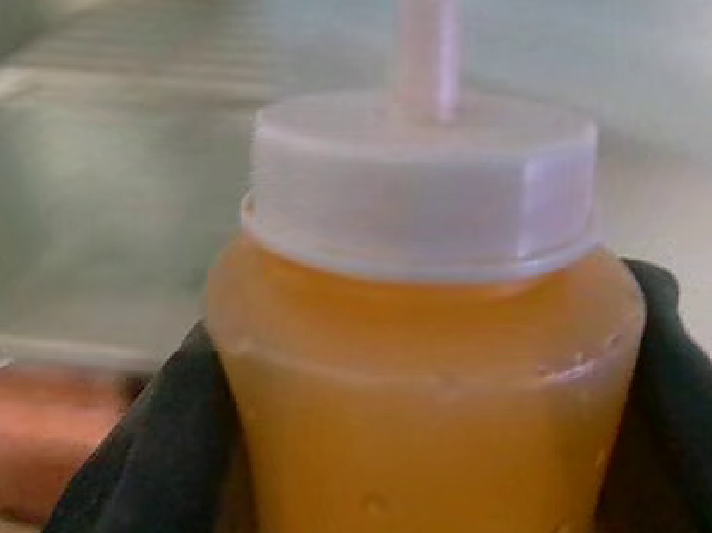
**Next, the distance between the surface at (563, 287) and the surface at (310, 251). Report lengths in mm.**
25 millimeters

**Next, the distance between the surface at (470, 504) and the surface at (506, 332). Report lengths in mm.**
17 millimeters

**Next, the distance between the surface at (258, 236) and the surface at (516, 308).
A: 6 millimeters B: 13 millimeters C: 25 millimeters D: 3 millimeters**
C

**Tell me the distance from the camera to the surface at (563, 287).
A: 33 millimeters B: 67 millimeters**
B

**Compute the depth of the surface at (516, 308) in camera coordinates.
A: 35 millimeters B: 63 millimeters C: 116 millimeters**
B

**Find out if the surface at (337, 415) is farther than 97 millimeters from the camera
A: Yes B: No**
B

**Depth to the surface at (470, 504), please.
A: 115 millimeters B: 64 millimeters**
B

